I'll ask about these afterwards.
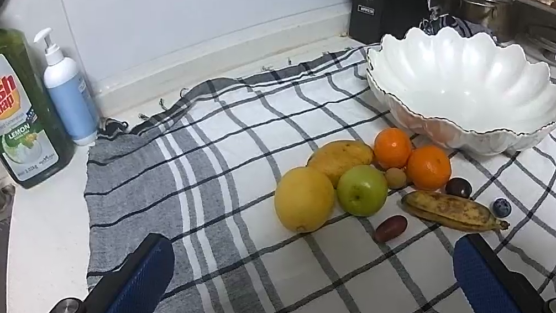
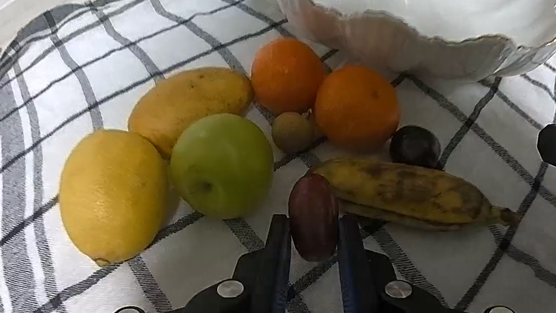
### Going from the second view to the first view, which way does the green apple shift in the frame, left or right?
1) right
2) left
1) right

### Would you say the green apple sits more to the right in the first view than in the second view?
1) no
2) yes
2) yes

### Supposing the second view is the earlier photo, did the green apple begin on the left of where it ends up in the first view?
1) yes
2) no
1) yes

